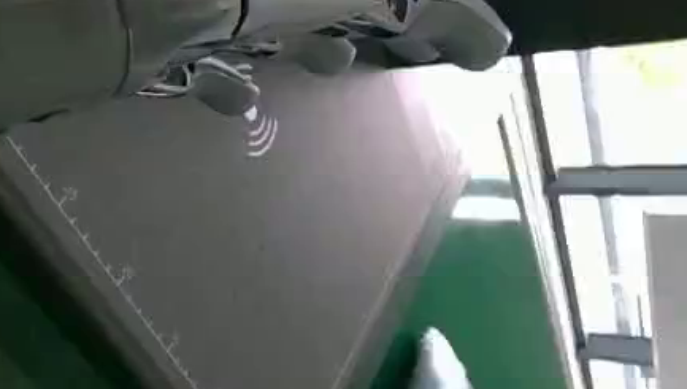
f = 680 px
How distant is point (151, 305) from point (652, 29)? In cm, please. Leave out the unit. Answer: 33.3
How distant is point (287, 105) from point (19, 323)? In cm, please. Leave out the unit. Answer: 20.5
How distant is point (276, 189) from point (326, 332)? In cm, please. Leave out the unit. Answer: 10.9
What's the depth to point (19, 323)? In cm, please. Leave out the unit. Answer: 29.6
From this vantage point, how far off is point (287, 105)? In cm, please. Leave out the unit. Answer: 42.9
Which is nearer in depth, point (151, 305) or point (633, 3)? Answer: point (151, 305)
